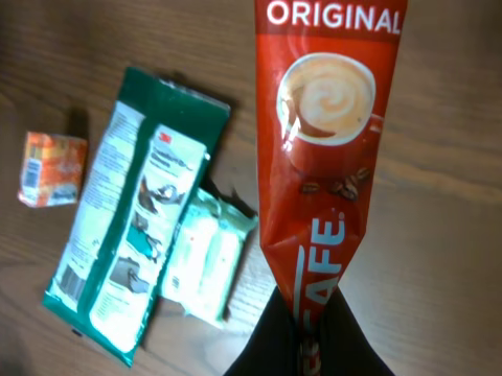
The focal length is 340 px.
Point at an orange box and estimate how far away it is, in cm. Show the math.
Pixel: (55, 153)
Edges: (47, 206), (58, 135)
Size in pixels = √((58 − 47)² + (206 − 135)²) = 72 px
Physical size ≈ 7.4 cm
Distance from the camera = focal length × physical size / size in pixels = 340 × 7.4 / 72 = 34.9 cm
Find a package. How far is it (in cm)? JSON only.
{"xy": [162, 134], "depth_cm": 33.7}
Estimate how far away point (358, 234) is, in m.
0.070
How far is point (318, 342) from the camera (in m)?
0.077
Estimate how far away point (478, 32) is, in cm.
29.6
